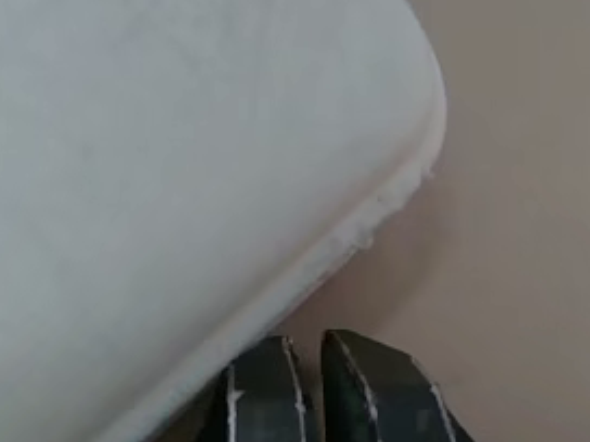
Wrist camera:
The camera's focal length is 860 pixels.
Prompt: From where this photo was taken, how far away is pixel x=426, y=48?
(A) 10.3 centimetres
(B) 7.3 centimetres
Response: (A) 10.3 centimetres

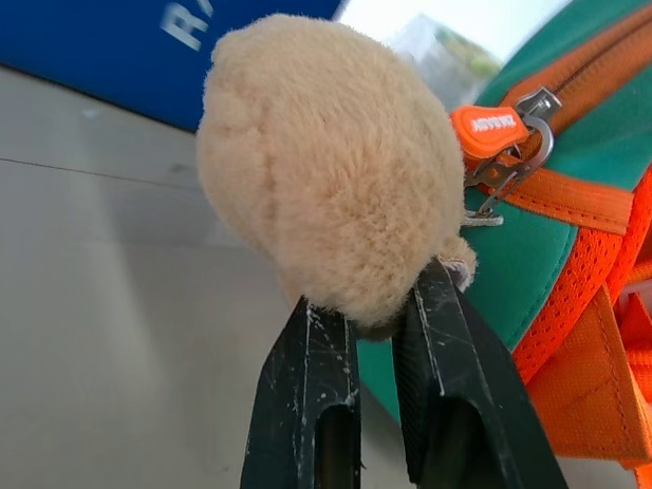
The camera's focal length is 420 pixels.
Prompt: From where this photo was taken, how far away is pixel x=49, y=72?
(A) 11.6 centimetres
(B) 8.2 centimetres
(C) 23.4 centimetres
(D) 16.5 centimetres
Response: (C) 23.4 centimetres

